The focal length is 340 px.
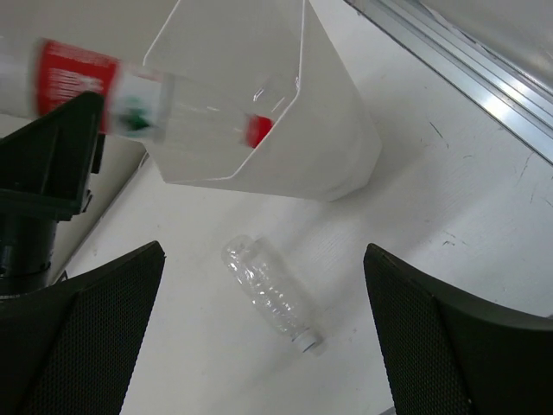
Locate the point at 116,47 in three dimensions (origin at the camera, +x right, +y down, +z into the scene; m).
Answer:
(-0.298, -0.305, 0.621)

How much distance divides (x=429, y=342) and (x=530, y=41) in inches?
19.73

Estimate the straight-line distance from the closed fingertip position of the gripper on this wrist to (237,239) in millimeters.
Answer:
499

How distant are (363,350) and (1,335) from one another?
494 millimetres

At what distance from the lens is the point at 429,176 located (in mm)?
467

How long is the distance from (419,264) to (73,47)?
45.2 centimetres

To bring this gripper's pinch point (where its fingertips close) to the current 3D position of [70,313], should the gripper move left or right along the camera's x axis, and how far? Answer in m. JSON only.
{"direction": "left", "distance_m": 0.046}

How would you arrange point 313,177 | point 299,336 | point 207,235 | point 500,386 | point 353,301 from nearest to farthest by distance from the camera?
point 500,386 < point 313,177 < point 353,301 < point 299,336 < point 207,235

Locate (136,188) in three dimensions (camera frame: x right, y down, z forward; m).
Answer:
(-0.347, -0.061, 0.837)

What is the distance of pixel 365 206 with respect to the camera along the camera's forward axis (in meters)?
0.512

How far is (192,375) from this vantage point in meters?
0.666

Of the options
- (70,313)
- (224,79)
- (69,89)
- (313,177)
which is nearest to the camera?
(70,313)

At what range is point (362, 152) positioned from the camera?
43.3cm

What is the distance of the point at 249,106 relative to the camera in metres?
0.460

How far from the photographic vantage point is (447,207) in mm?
451

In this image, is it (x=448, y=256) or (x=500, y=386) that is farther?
(x=448, y=256)

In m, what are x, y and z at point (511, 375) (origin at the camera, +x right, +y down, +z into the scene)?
(0.040, 0.028, 0.057)

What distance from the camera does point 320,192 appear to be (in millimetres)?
447

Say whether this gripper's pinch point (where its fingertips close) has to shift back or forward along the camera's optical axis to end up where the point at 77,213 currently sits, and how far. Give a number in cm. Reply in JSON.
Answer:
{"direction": "forward", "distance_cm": 9.2}

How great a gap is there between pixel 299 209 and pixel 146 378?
0.519 meters

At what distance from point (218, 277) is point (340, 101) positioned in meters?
0.437

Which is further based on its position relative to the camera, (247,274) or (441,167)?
(247,274)

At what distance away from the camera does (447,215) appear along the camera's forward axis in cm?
44.9

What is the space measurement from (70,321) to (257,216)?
0.538 m

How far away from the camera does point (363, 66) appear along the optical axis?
541mm

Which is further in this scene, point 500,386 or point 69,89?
point 69,89

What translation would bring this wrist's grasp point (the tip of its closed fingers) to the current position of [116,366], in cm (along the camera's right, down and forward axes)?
(-4.6, 3.3, -4.0)
